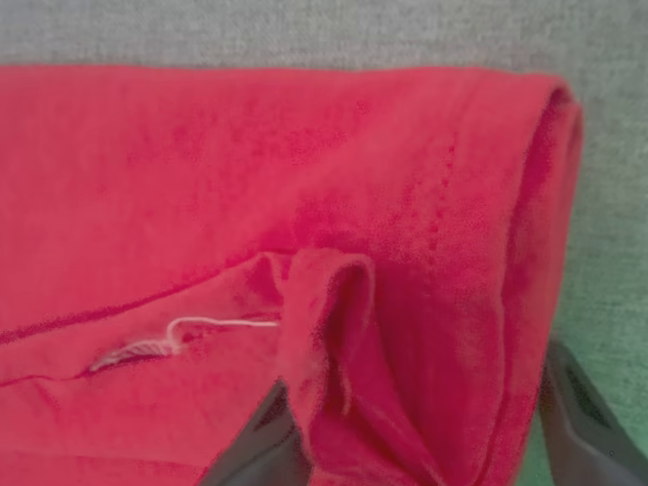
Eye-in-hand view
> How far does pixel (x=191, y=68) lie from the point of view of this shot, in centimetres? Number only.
12.4
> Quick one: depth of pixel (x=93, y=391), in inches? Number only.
5.0
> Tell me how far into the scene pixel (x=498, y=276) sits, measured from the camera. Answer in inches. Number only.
3.1
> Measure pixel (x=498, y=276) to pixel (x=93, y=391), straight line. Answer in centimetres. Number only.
10.0
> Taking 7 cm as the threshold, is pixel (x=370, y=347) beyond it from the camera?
Yes
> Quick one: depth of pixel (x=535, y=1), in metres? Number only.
0.091
